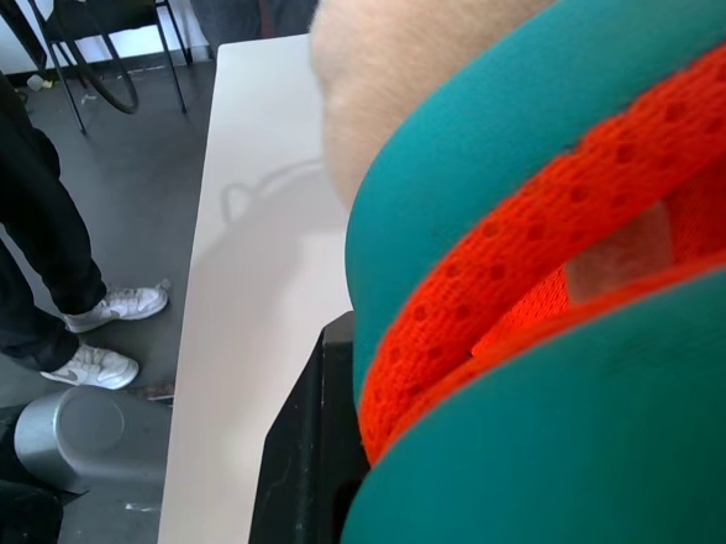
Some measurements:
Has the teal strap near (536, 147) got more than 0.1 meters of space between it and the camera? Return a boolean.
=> False
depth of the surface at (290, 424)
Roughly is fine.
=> 7 centimeters
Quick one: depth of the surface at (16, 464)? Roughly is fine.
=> 34 centimeters
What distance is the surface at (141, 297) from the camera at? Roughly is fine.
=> 134 centimeters
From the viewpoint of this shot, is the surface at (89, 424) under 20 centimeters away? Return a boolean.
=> False
